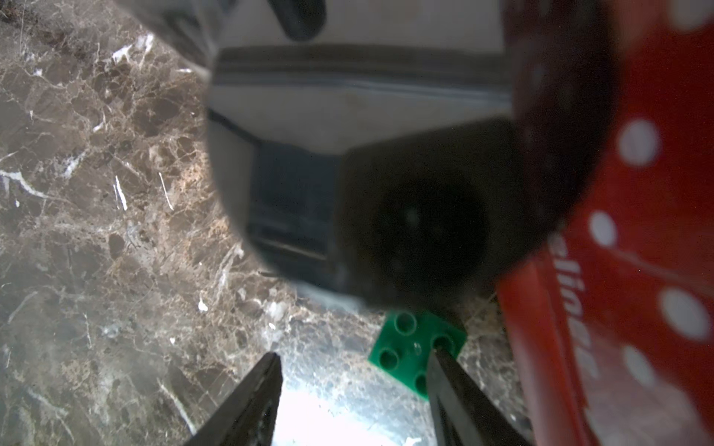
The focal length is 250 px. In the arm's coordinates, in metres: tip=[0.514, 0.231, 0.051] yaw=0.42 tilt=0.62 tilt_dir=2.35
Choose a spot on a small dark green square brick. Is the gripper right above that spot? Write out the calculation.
Small dark green square brick: at (412, 333)
Spot straight below the gripper: (374, 335)
Gap right in the picture: about 0.020 m
Gap up in the picture: about 0.008 m
Picture right, in the arm's axes = (cos(yaw), sin(yaw)) = (cos(0.42), sin(0.42)) = (0.913, 0.408)
Picture up, in the arm's axes = (-sin(yaw), cos(yaw)) = (-0.408, 0.913)
Move = gap right * picture right + gap up * picture up = 0.020 * (0.913, 0.408) + 0.008 * (-0.408, 0.913) = (0.015, 0.015) m
Target = tip + move = (0.514, 0.231) + (0.015, 0.015) = (0.529, 0.246) m
Distance to move = sqrt(0.015^2 + 0.015^2) = 0.021 m
Lined up (within 0.02 m)? 0.021 >= 0.02, so no
